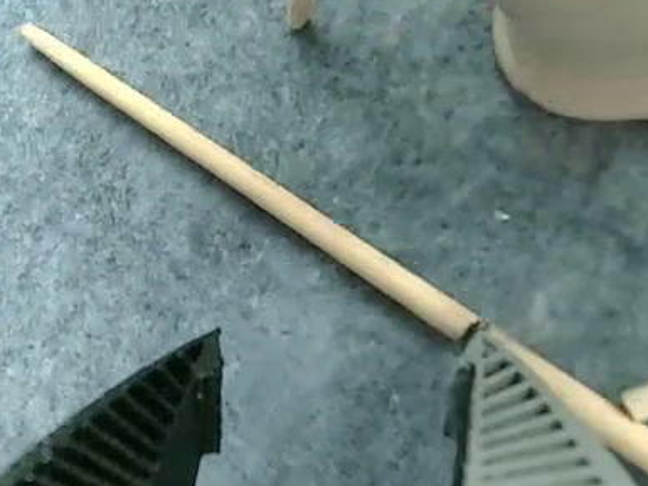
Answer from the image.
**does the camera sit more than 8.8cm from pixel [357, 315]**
yep

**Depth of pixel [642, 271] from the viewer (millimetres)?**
It's about 131mm away.

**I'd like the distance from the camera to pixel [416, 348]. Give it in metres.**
0.146m or so.

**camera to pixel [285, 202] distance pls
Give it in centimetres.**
Approximately 15.3cm.

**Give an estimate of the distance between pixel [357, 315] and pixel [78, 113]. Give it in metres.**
0.084m or so.

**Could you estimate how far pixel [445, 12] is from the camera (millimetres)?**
151mm or so.

